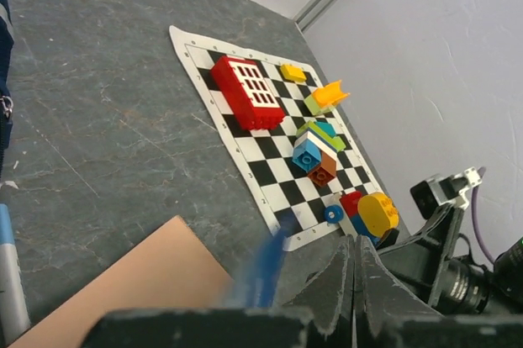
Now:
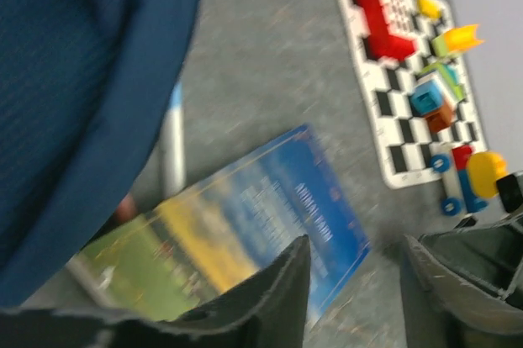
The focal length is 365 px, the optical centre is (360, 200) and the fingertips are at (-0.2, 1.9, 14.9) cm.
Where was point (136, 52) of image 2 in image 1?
out of view
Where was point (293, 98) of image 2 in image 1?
[159, 194]
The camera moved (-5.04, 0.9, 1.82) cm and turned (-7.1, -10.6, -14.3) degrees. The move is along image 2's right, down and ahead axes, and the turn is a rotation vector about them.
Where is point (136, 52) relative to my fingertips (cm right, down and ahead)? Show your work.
Match in image 1: out of view, so can't triangulate
Depth ≈ 16.7 cm
Right of the camera ≈ -10.4 cm
Down from the camera ≈ -6.9 cm
From the fingertips = (right, down, depth) - fingertips = (-10.4, -6.9, 16.7) - (-0.2, 1.9, 14.9) = (-10.2, -8.8, 1.8) cm
Between the fingers? no
